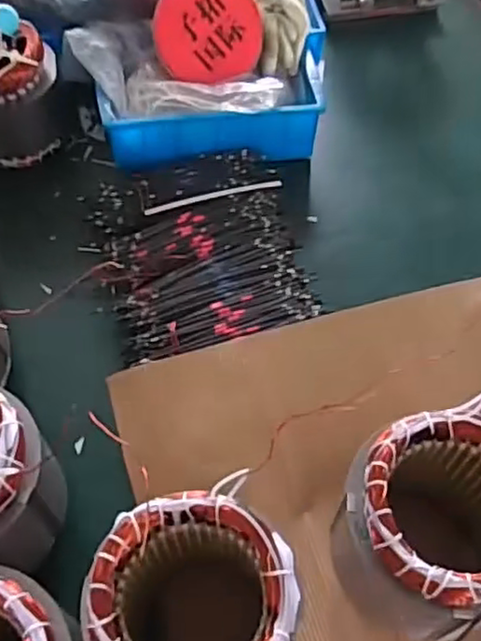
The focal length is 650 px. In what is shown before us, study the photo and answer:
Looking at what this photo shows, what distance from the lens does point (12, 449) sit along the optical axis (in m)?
0.489

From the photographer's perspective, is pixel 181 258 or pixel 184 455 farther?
pixel 181 258

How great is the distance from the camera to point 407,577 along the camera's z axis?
0.437 metres

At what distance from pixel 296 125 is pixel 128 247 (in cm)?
26.6

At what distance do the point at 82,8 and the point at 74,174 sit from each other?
0.206 meters

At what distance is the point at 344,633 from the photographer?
577 millimetres

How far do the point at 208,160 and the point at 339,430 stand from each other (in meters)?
0.408

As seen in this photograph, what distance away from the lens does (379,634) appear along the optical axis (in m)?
0.581

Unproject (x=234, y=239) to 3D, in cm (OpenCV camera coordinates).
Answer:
(-0.7, -9.2, 76.7)

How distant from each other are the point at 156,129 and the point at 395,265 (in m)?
0.349

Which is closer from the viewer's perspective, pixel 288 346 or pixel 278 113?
pixel 288 346

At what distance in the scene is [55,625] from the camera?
44.3cm

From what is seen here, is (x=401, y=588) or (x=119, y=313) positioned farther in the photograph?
(x=119, y=313)

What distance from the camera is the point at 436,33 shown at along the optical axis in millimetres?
1111

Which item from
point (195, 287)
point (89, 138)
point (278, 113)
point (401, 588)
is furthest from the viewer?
point (89, 138)

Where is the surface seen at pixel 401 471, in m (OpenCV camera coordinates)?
(0.152, 0.145, 0.609)

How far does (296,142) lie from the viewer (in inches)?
33.47

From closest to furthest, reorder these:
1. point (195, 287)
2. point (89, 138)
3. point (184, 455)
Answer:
point (184, 455) < point (195, 287) < point (89, 138)

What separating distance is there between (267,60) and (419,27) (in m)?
0.399

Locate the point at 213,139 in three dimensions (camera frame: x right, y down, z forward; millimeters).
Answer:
(-35, -224, 832)

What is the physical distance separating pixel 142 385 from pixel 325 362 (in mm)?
187

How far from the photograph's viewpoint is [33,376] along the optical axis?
27.37 inches

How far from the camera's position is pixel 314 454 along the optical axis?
0.627m
